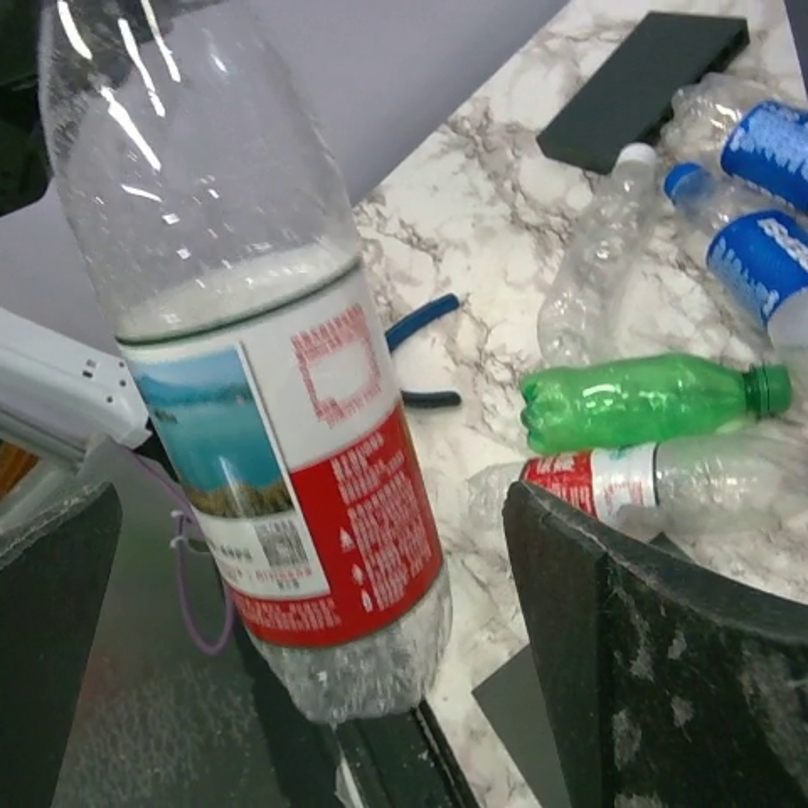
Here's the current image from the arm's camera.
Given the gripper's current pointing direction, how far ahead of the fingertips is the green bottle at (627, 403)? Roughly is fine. 19 cm
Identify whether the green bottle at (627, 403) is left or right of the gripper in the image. Right
